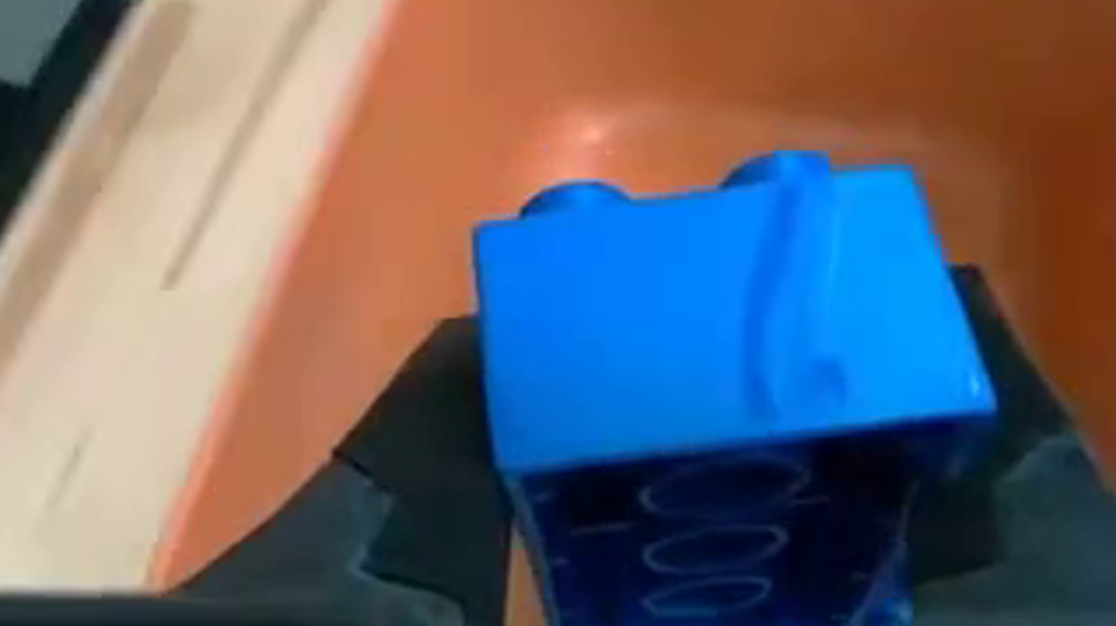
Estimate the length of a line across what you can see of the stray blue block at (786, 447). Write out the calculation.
Real span: about 3.2 cm
Opposite edges: (510, 485), (984, 420)
Span in pixels = sqrt((984 - 510)^2 + (485 - 420)^2) = 478 px
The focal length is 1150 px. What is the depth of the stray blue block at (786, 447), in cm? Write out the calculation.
Distance = focal length * real span / span in pixels = 1150 * 3.2 / 478 = 7.7 cm
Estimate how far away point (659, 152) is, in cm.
28.3
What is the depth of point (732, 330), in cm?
7.9
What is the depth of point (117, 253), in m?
0.303
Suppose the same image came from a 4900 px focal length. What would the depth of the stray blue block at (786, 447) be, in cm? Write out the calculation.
Distance = focal length * real span / span in pixels = 4900 * 3.2 / 478 = 32.8 cm
